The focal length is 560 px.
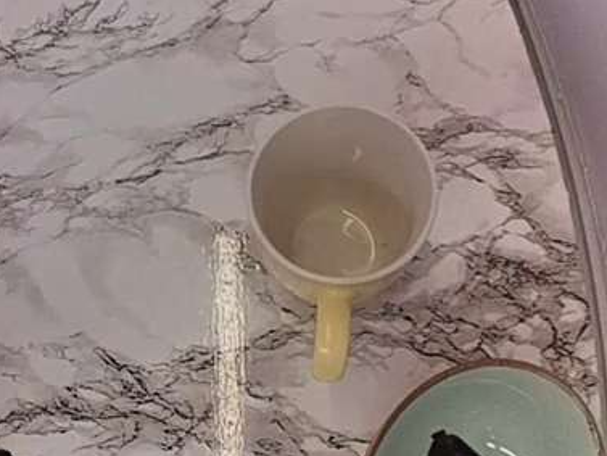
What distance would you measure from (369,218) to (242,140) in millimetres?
98

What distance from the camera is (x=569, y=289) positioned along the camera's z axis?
31.8 centimetres

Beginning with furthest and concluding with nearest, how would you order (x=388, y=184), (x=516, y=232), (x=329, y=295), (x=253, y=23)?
(x=253, y=23)
(x=516, y=232)
(x=388, y=184)
(x=329, y=295)

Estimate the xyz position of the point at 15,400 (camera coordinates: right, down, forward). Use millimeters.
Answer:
(-173, 109, 297)

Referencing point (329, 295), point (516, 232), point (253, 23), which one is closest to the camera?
point (329, 295)

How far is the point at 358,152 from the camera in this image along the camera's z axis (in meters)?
0.264

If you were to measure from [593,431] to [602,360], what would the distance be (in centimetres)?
14.2

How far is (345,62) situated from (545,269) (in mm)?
188

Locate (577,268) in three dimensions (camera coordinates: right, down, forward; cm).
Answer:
(17.3, 2.6, 32.1)

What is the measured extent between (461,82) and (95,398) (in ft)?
1.011

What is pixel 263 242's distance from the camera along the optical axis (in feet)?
0.726

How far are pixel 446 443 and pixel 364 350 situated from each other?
21.9 centimetres

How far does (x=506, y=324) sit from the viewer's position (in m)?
0.313

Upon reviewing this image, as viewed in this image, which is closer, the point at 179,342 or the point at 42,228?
the point at 179,342

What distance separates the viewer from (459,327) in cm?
31.2

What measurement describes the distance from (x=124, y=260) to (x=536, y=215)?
0.258 m

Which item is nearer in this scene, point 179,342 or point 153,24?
point 179,342

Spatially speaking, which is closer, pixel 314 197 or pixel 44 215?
pixel 314 197

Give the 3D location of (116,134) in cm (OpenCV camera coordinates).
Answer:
(-12.4, -6.2, 35.2)

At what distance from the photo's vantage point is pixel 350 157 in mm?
268

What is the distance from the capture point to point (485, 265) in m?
0.324

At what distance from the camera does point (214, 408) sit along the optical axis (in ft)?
0.981

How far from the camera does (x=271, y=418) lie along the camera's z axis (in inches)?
11.72
